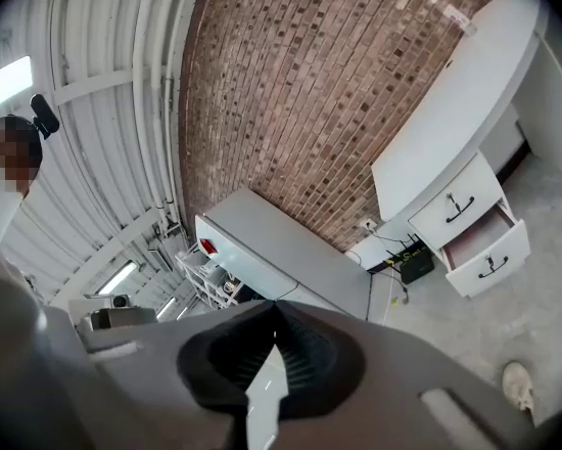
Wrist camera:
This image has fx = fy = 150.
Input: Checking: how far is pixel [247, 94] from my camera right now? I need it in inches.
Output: Maybe 36.3 inches.
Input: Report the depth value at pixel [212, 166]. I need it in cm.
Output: That's 153.1 centimeters.
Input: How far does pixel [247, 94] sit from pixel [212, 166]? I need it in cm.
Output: Straight line: 85.4 centimeters.
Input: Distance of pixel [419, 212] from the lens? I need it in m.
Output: It's roughly 0.401 meters from the lens.
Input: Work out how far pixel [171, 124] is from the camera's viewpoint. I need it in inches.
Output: That's 51.2 inches.
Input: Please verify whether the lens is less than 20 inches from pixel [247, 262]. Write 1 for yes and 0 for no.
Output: 0
